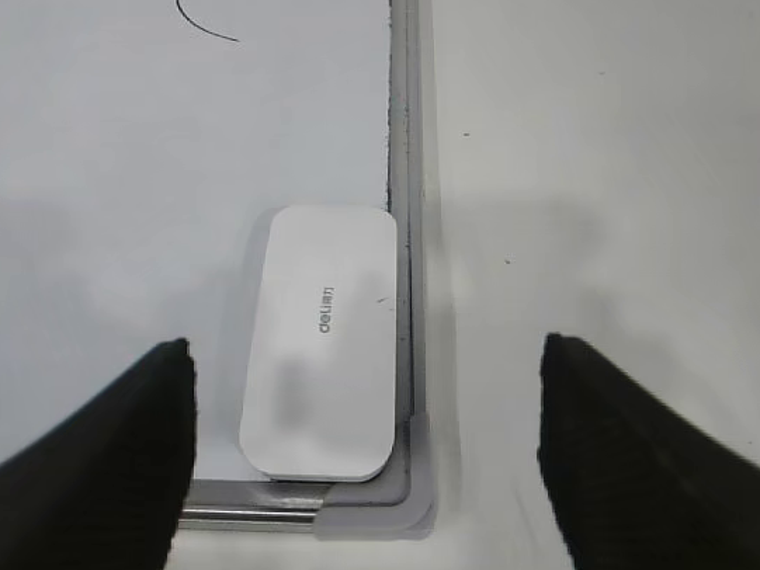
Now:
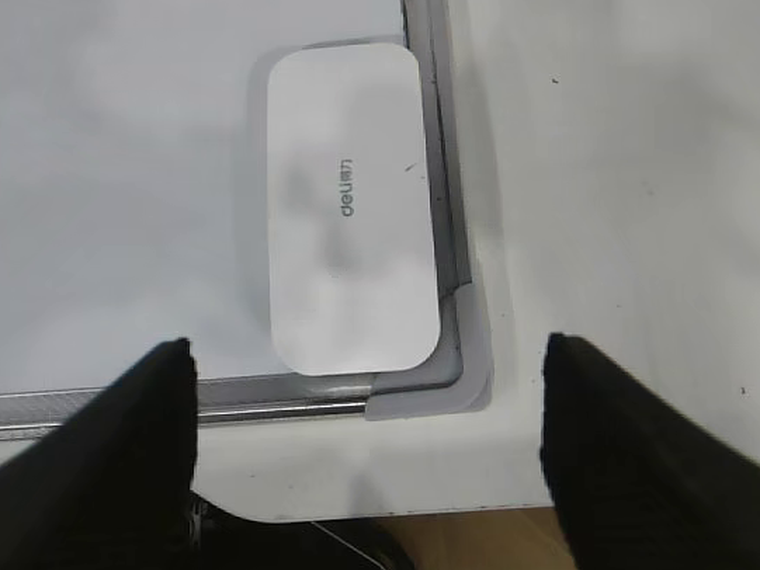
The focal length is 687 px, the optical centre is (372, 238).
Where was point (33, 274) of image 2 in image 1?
[23, 366]
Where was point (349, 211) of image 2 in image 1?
[326, 328]
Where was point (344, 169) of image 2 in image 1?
[327, 294]
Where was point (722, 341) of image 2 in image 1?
hidden
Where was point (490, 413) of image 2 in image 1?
[432, 546]
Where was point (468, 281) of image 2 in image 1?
[423, 411]
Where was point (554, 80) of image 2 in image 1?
[507, 261]
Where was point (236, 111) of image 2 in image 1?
[237, 250]
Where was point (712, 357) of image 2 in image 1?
hidden
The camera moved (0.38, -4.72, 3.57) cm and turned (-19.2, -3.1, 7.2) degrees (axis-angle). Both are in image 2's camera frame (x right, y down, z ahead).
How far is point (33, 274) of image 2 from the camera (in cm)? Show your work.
Match in image 1: (23, 366)
Lens distortion: small
With the camera's turn undone = (23, 366) rotated by (19.2, 3.1, -7.2) degrees = (77, 173)
Parallax in y = 173 - 274 = -101 px
Pixels from centre = 173 - 238 = -65 px
Depth = (focal length * move down - pixels from centre * move ahead) / parallax = (687 * (-4.72) - (-65) * 3.57) / (-101) = (-3242.64 - (-232.05)) / (-101) = -3010.59 / (-101) = 29.8 cm
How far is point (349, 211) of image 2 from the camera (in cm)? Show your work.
Match in image 1: (326, 328)
Lens distortion: small
With the camera's turn undone = (326, 328) rotated by (19.2, 3.1, -7.2) degrees = (360, 99)
Parallax in y = 99 - 211 = -112 px
Pixels from centre = 99 - 238 = -139 px
Depth = (focal length * move down - pixels from centre * move ahead) / parallax = (687 * (-4.72) - (-139) * 3.57) / (-112) = (-3242.64 - (-496.23)) / (-112) = -2746.41 / (-112) = 24.5 cm
